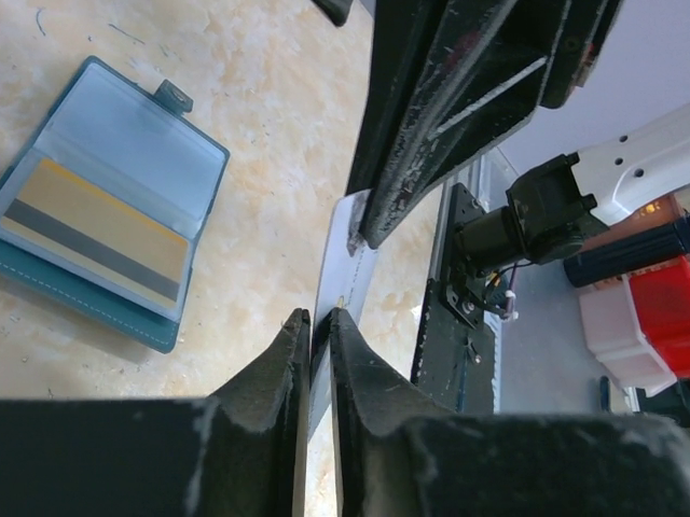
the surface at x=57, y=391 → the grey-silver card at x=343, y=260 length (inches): 6.0
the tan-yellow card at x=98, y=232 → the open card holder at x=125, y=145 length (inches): 2.5
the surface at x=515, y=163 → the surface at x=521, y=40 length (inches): 28.3
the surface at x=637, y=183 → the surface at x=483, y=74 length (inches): 13.2
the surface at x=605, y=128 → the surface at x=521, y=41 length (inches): 27.9
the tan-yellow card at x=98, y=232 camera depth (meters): 0.221
